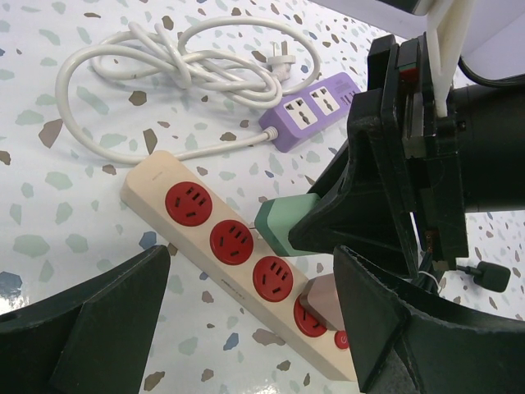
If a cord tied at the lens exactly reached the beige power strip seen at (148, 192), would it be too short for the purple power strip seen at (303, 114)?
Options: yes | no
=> yes
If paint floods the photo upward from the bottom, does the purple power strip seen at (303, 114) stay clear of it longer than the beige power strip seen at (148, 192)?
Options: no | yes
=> yes
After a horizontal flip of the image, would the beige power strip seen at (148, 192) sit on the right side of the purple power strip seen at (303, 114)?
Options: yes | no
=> yes
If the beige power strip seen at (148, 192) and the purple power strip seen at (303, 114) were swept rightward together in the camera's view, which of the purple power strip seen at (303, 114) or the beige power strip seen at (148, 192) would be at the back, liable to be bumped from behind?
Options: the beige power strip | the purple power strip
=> the beige power strip
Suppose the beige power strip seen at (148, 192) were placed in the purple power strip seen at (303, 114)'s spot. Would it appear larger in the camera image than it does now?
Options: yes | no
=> no
